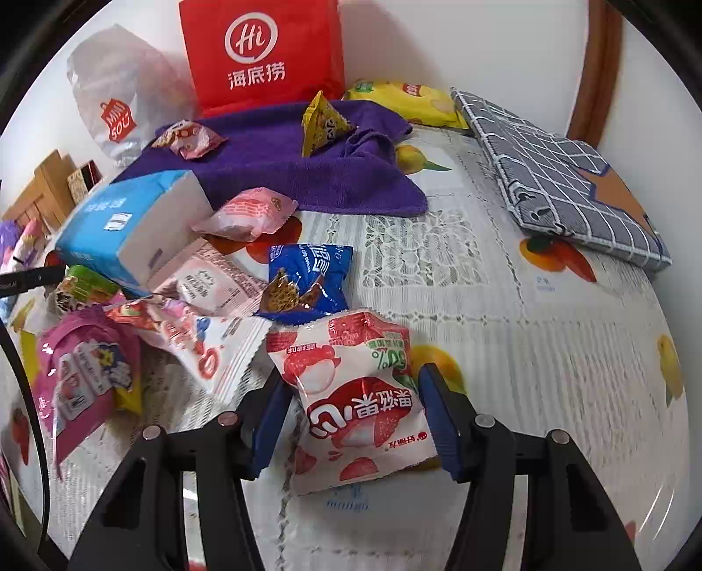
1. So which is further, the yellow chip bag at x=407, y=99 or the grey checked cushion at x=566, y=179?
the yellow chip bag
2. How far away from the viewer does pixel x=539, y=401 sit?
4.4 in
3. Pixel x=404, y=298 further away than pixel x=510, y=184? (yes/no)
no
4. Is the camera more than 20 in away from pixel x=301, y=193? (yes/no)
no
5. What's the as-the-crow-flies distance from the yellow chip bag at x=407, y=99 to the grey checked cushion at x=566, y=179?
9.5 in
